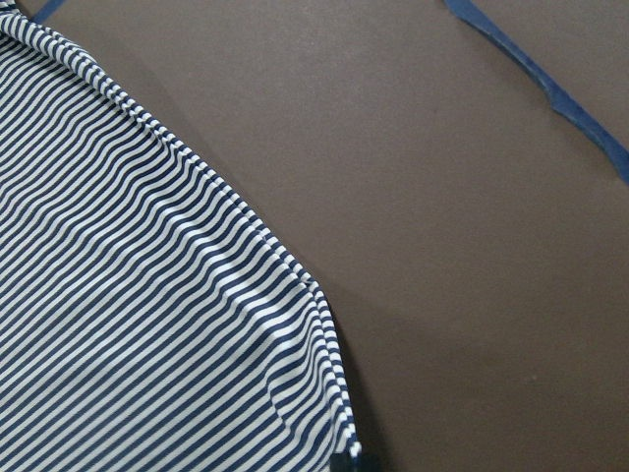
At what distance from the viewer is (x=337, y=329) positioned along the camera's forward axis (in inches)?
8.49

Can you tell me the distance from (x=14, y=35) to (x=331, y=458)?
0.301 m

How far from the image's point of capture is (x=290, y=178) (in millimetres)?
234

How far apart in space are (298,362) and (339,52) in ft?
0.517

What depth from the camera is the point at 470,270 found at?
205mm

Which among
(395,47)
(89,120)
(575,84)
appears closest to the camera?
(575,84)

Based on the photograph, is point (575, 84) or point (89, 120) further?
point (89, 120)

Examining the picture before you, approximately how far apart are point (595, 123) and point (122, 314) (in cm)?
24.5

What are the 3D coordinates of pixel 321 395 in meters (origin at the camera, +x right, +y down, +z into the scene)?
(0.003, 0.069, 0.193)

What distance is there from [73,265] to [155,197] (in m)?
0.060

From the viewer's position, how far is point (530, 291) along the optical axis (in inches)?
7.78

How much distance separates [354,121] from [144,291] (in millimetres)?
139

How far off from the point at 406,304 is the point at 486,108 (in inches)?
3.91

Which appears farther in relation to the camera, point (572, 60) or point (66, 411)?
point (66, 411)

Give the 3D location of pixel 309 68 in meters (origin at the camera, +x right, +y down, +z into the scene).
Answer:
(-0.004, -0.088, 0.240)

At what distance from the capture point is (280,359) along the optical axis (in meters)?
0.210

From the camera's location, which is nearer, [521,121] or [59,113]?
[521,121]

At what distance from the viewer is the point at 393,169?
0.725ft

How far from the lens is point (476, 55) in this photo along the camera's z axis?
21.9 centimetres

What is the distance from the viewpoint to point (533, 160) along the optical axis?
205 millimetres

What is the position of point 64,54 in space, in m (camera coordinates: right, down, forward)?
(-0.148, -0.106, 0.266)

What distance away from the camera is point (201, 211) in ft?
0.770

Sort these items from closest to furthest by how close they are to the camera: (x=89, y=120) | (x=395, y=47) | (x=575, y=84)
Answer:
1. (x=575, y=84)
2. (x=395, y=47)
3. (x=89, y=120)
